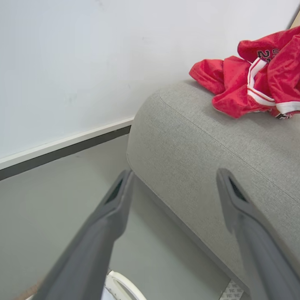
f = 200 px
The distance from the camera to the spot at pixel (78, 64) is 554 mm.
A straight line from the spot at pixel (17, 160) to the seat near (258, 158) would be 609 mm long.
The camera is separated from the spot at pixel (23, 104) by 520 mm.
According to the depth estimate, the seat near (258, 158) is 351 mm from the camera.
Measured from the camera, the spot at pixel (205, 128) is 401 mm away.
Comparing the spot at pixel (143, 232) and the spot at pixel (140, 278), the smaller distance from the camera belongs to the spot at pixel (140, 278).
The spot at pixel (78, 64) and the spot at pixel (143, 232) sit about 482 mm from each other.
